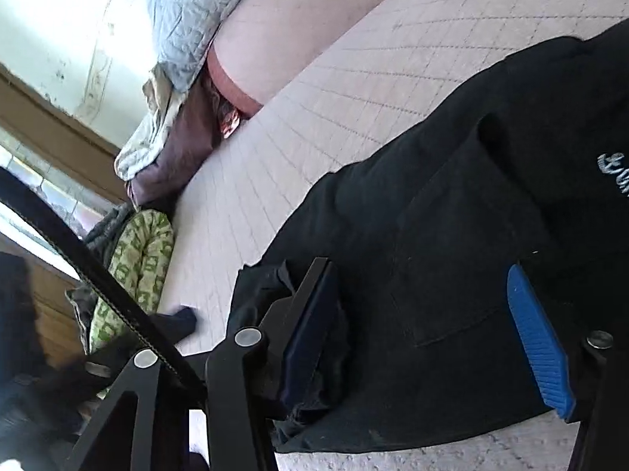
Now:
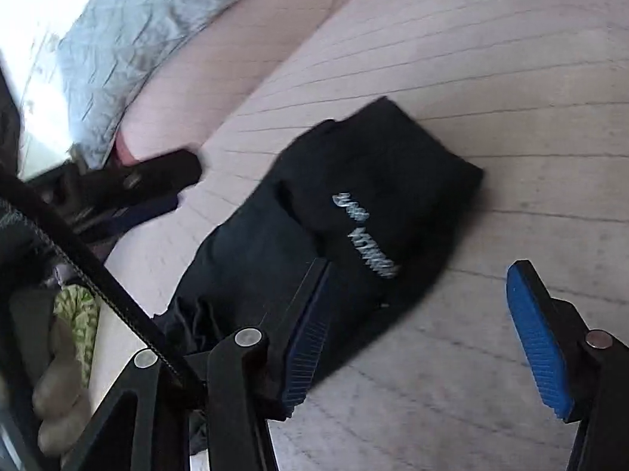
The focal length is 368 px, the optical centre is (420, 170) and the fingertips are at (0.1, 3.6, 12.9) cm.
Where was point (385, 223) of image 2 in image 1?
out of view
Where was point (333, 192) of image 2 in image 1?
[595, 149]
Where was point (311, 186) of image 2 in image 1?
[545, 132]
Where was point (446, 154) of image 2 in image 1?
out of view
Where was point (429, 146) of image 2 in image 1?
out of view
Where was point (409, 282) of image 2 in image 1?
out of view
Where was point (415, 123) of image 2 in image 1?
out of view
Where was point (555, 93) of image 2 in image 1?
out of view
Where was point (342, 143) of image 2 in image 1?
[604, 76]
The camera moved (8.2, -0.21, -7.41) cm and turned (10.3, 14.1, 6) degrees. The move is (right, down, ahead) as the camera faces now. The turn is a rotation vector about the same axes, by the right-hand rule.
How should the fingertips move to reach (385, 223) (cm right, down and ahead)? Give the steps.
Match in image 1: out of view, so can't triangulate
Depth by eye ≈ 18.0 cm
Right of the camera = (x − centre x) × depth ÷ focal length = (385 − 420) × 18.0 ÷ 368 = -1.7 cm
Down from the camera = (y − centre y) × depth ÷ focal length = (223 − 170) × 18.0 ÷ 368 = 2.6 cm
From the fingertips = (right, down, depth) − fingertips = (-1.7, 2.6, 18.0) − (0.1, 3.6, 12.9) = (-1.8, -1.0, 5.1) cm
Between the fingers? no
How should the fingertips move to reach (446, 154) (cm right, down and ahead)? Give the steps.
Match in image 1: out of view, so can't triangulate
Depth by eye ≈ 18.6 cm
Right of the camera = (x − centre x) × depth ÷ focal length = (446 − 420) × 18.6 ÷ 368 = 1.3 cm
Down from the camera = (y − centre y) × depth ÷ focal length = (154 − 170) × 18.6 ÷ 368 = -0.8 cm
From the fingertips = (right, down, depth) − fingertips = (1.3, -0.8, 18.6) − (0.1, 3.6, 12.9) = (1.2, -4.4, 5.7) cm
Between the fingers? no
